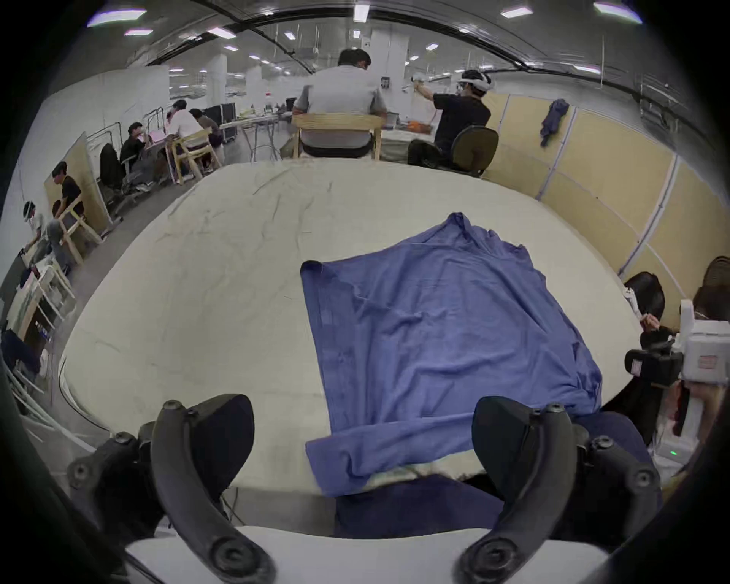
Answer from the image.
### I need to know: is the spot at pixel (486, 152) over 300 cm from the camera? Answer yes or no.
No.

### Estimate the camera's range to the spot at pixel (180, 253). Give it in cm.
The depth is 37.7 cm.

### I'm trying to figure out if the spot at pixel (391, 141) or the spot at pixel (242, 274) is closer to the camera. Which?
the spot at pixel (242, 274)

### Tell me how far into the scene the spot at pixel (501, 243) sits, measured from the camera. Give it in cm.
Around 48.3 cm.

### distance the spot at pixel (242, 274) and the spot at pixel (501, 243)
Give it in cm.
The distance is about 60.2 cm.

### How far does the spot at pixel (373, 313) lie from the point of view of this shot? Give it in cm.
It's roughly 32.2 cm from the lens.

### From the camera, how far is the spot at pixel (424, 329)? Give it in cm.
It's about 30.9 cm away.

